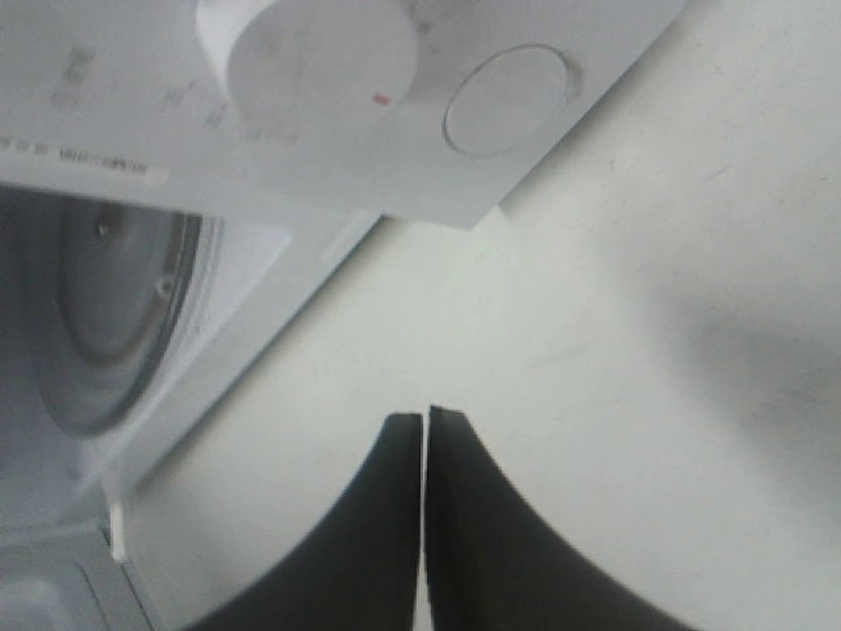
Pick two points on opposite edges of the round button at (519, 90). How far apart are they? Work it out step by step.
Real size: about 3.4 cm
Endpoints: (453, 147), (560, 55)
Size in the image = sqrt((560 - 453)^2 + (147 - 55)^2) = 141 px
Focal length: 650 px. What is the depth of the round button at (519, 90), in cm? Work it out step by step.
Distance = focal length * real size / size in the image = 650 * 3.4 / 141 = 15.7 cm
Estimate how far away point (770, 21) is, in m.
0.166
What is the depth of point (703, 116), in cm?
17.7
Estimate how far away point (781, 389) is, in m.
0.158
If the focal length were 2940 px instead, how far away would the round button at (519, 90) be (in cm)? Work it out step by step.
Distance = focal length * real size / size in the image = 2940 * 3.4 / 141 = 70.9 cm
